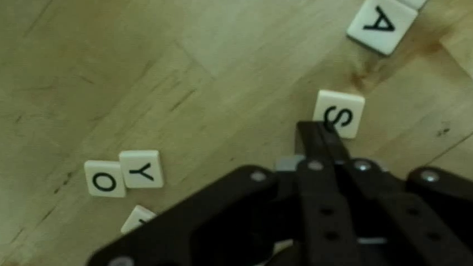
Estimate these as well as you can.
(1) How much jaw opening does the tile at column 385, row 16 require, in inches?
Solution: About 0.7in
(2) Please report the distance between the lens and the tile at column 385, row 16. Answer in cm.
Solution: About 15.0cm
